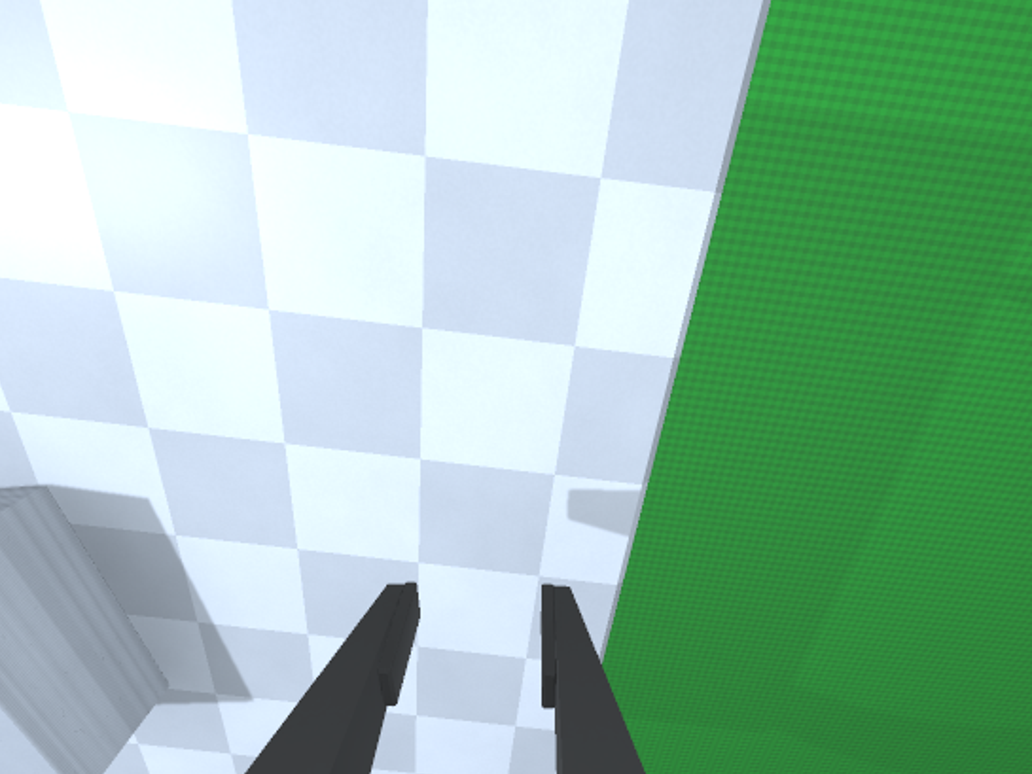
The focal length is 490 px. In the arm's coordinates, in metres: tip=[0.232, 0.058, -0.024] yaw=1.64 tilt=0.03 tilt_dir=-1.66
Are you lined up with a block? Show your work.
Block: at (23, 653)
Going straight down, the gripper lands at: (499, 489)
Gap right in the picture ≈ -0.117 m
Gap up in the picture ≈ -0.035 m
Picture right, in the arm's axes = (cos(yaw), sin(yaw)) = (cos(1.64), sin(1.64)) = (-0.069, 0.998)
Picture up, in the arm's axes = (-sin(yaw), cos(yaw)) = (-0.998, -0.069)
Move = gap right × picture right + gap up × picture up = -0.117 × (-0.069, 0.998) + (-0.035) × (-0.998, -0.069) = (0.043, -0.114) m
New position = tip + move = (0.232, 0.058) + (0.043, -0.114) = (0.275, -0.056) m
Length of the move = √(0.043² + (-0.114)²) = 0.122 m
Lined up (within 0.02 m)? 0.122 ≥ 0.02, so no
